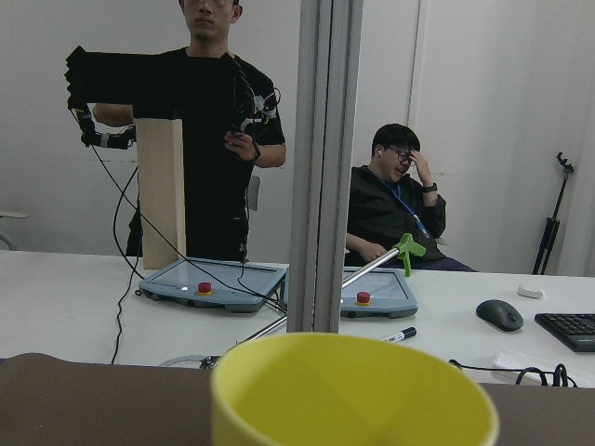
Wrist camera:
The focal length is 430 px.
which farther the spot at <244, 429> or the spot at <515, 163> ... spot at <515, 163>
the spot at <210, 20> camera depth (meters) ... 1.28
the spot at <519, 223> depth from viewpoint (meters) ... 2.59
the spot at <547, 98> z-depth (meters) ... 2.41
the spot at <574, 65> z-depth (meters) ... 2.36
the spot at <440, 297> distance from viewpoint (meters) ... 1.09
